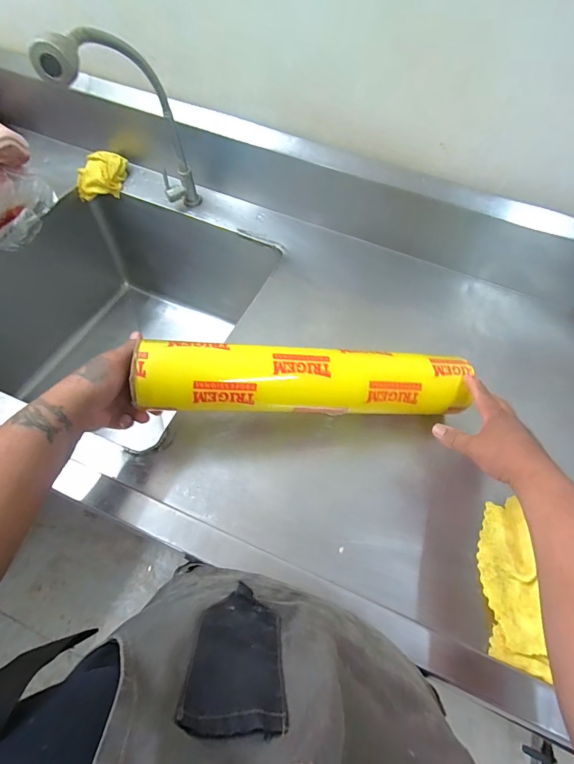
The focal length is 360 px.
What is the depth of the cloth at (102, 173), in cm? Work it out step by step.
Edge pixels: (76, 176), (127, 176)
Physical size ≈ 11.7 cm
Size in the image = 127 - 76 = 51 px
Distance from the camera = focal length · physical size / size in the image = 360 · 11.7 / 51 = 82.6 cm
